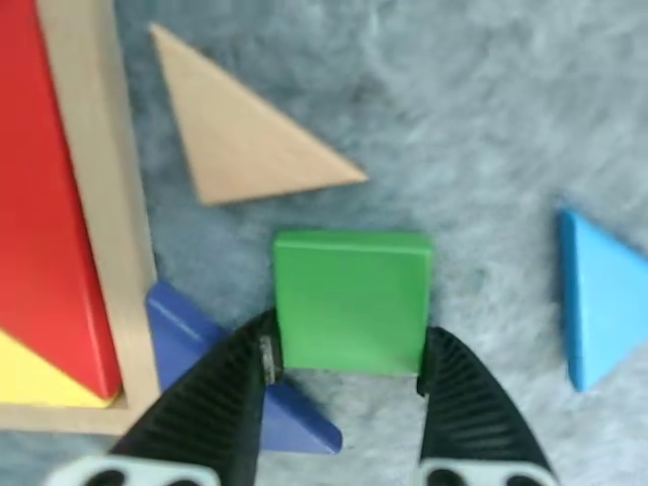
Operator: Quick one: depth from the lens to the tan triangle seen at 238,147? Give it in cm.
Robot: Approx. 8.9 cm.
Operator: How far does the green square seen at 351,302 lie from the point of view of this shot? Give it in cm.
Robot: Approx. 10.3 cm.
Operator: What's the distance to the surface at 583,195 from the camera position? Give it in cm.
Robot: Approx. 10.1 cm.
